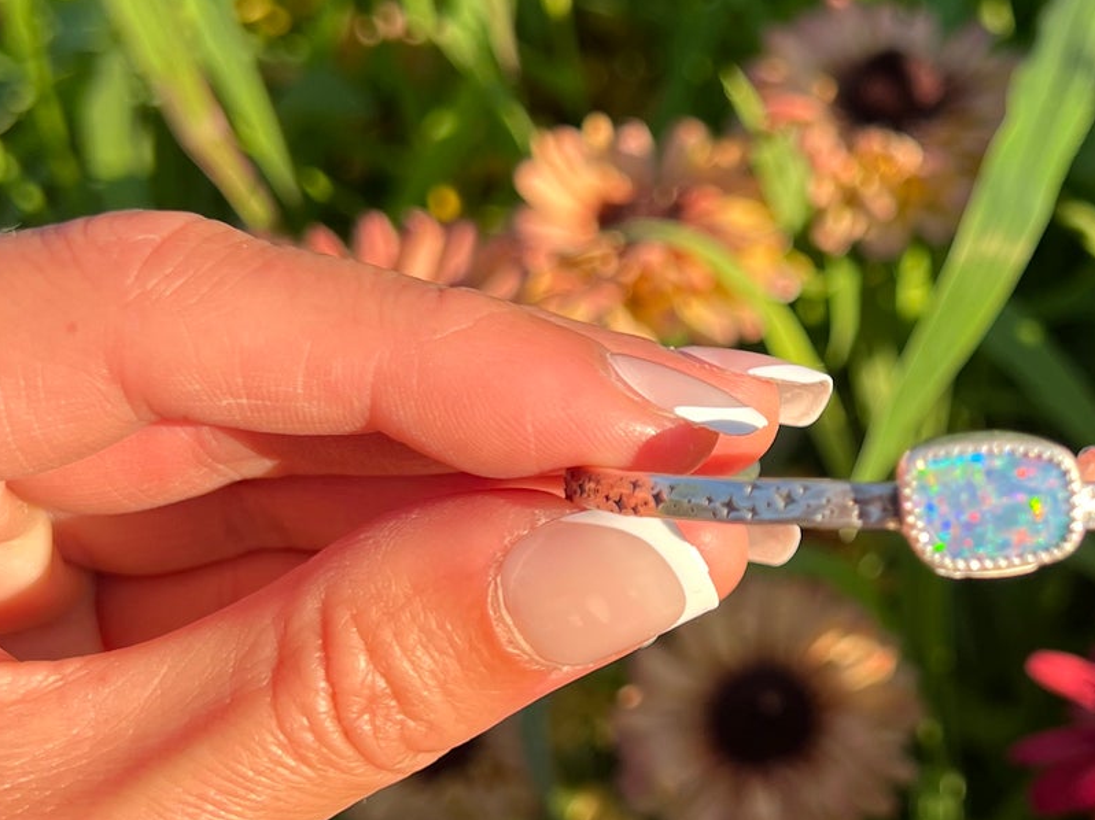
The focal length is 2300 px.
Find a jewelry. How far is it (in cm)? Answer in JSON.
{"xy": [981, 499], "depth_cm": 17.3}
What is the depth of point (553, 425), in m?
0.180
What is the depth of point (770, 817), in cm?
23.1
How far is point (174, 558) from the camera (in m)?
0.222
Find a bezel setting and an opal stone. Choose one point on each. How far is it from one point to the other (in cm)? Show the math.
Bezel setting: at (994, 502), depth ~ 17.3 cm
Opal stone: at (990, 502), depth ~ 17.3 cm
Gap in the image plane ~ 0.0 cm
Depth gap = 17.3 - 17.3 = 0.0 cm
Total distance = sqrt(gap in the image plane**2 + depth gap**2) = sqrt(0.0**2 + 0.0**2) = 0.0 cm
